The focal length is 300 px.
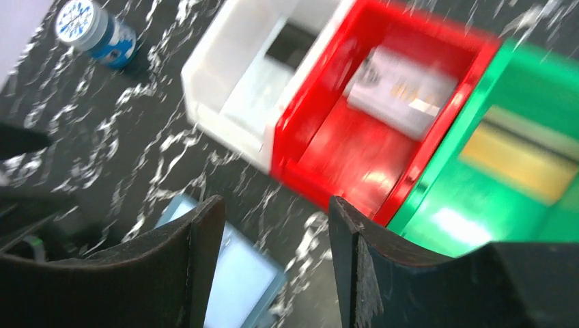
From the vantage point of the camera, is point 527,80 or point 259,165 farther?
point 259,165

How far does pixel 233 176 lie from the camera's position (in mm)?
347

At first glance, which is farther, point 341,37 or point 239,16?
point 239,16

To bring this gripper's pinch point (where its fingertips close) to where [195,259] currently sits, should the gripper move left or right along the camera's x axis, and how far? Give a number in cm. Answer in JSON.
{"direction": "left", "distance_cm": 2.5}

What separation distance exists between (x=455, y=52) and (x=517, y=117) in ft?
0.293

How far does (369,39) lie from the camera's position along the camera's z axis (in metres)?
0.286

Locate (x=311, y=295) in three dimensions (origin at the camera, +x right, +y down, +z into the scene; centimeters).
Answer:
(2.1, 13.1, 30.0)

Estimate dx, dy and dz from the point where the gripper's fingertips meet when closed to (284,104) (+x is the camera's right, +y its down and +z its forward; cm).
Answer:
(0.3, -7.2, 10.9)

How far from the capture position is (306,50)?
0.344m

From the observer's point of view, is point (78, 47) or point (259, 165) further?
point (78, 47)

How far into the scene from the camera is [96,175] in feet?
1.331

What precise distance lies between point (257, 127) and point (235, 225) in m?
0.116

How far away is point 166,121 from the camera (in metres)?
0.387

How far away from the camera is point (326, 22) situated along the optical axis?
0.321 meters

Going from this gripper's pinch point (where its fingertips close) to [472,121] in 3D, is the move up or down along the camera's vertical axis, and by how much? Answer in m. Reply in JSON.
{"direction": "up", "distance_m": 0.050}

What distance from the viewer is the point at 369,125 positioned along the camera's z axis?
309 mm

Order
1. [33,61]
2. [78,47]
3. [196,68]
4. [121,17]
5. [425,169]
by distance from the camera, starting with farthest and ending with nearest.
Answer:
[33,61]
[121,17]
[78,47]
[196,68]
[425,169]

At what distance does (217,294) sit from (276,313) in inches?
2.61

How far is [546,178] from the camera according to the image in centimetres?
25.8

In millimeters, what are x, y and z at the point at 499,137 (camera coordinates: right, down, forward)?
(194, -28, 272)

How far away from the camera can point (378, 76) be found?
0.299 meters

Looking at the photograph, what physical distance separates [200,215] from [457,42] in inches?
9.21

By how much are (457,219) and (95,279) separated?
0.295 m

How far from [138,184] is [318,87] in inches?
10.56

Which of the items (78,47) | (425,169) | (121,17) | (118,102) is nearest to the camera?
(425,169)

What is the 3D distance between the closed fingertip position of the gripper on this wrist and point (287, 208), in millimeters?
176

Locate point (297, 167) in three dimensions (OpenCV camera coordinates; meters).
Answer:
(0.007, 0.001, 0.278)
